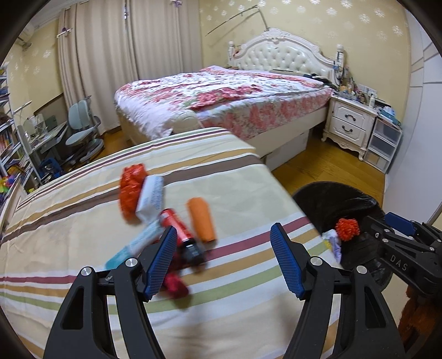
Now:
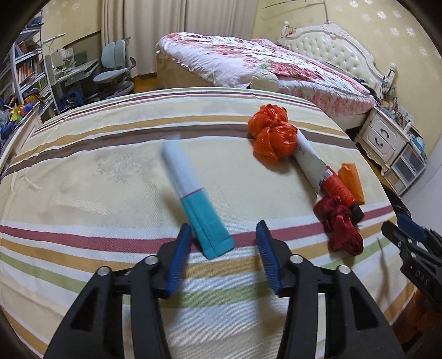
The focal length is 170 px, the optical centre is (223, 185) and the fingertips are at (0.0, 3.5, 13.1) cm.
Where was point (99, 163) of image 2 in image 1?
[49, 233]
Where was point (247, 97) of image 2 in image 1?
[145, 152]
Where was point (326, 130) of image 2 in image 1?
[219, 156]
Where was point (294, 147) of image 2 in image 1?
[136, 201]
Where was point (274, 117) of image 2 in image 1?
[125, 178]
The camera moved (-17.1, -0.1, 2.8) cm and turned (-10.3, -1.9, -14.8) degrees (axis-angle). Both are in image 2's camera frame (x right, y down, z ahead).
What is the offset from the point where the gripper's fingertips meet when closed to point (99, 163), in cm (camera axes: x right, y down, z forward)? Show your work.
Match in image 1: (49, 233)
Lens distortion: too large to triangulate
Estimated depth ≈ 15.9 cm
Right of the camera ≈ -14.6 cm
Down from the camera ≈ -2.6 cm
Offset = (right, down, depth) - fingertips = (-14.6, -2.6, 15.9) - (0.0, 3.5, 13.1) = (-14.6, -6.1, 2.8) cm
Is that point where the fingertips would close? no
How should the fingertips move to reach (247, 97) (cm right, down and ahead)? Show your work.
Match in image 1: (145, 152)
Lens distortion: too large to triangulate
Estimated depth ≈ 29.1 cm
Right of the camera ≈ 4.6 cm
Down from the camera ≈ -16.8 cm
Offset = (right, down, depth) - fingertips = (4.6, -16.8, 29.1) - (0.0, 3.5, 13.1) = (4.6, -20.3, 16.0) cm
Is that point where the fingertips would close? no
